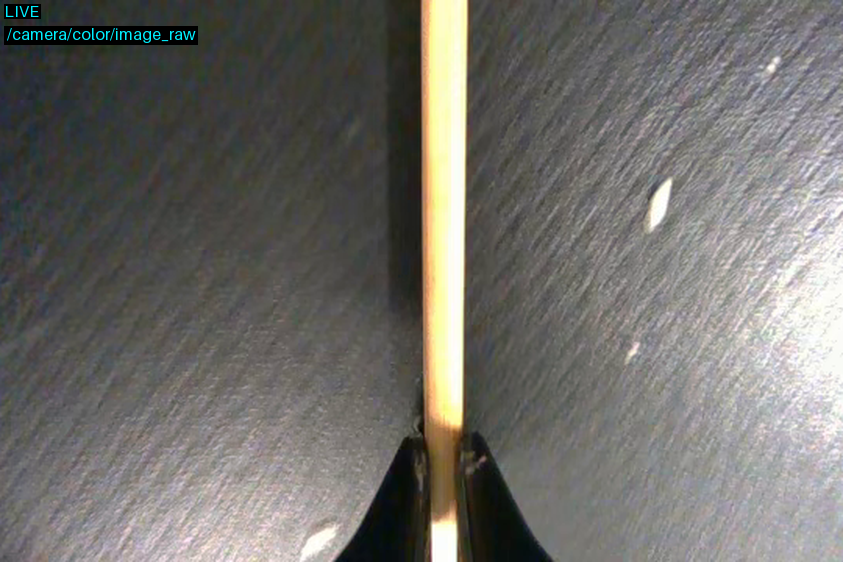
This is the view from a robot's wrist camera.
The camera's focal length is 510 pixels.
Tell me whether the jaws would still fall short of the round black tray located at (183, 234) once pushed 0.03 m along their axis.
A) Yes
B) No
B)
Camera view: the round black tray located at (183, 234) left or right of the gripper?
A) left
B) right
A)
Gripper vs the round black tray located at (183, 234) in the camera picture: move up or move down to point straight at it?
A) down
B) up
B)
